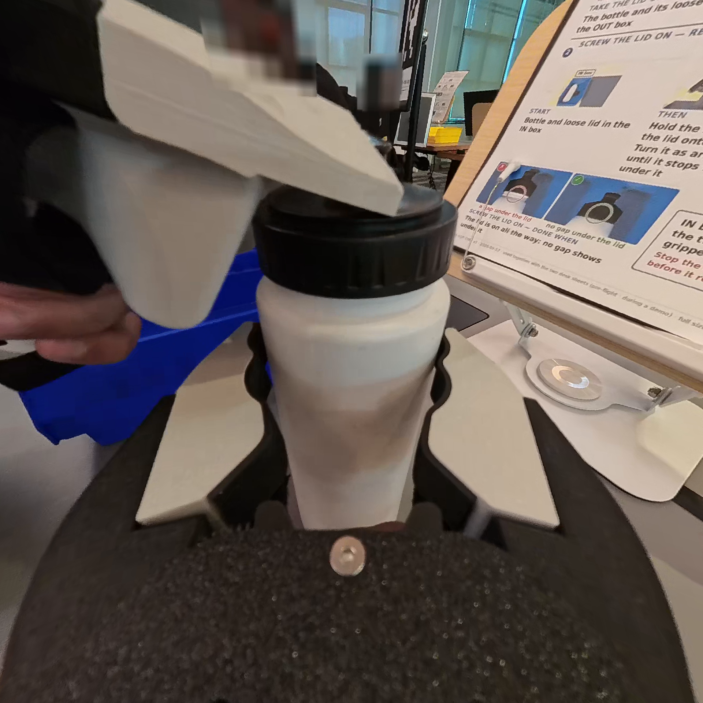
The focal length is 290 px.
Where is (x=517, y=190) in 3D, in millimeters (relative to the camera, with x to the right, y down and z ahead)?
(140, -136, 249)

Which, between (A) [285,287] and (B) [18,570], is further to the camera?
(B) [18,570]

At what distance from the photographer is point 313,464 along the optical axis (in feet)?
0.419

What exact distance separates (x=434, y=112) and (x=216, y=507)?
143.82 inches

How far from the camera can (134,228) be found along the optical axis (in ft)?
0.211

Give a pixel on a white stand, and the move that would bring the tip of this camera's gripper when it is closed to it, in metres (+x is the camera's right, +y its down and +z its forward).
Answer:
(570,380), offset (0.240, 0.042, 0.179)

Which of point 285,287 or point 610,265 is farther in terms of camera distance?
point 610,265

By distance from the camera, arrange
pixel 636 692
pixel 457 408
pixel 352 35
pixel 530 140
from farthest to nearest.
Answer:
pixel 352 35 → pixel 530 140 → pixel 457 408 → pixel 636 692

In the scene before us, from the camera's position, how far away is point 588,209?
0.214 m

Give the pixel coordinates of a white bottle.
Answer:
(350,380)

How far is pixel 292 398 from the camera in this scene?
0.111m

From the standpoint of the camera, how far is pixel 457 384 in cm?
9.2

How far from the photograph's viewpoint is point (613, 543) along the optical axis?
2.16 inches

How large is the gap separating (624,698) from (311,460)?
0.104 meters

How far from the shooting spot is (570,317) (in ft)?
0.659

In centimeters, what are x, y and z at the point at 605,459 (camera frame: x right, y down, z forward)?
(22.0, 9.4, 25.6)

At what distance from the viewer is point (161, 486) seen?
0.206ft

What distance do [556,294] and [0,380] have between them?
310 mm

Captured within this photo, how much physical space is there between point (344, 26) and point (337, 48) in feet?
0.916

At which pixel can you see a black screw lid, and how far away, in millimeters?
[353,247], 73 millimeters
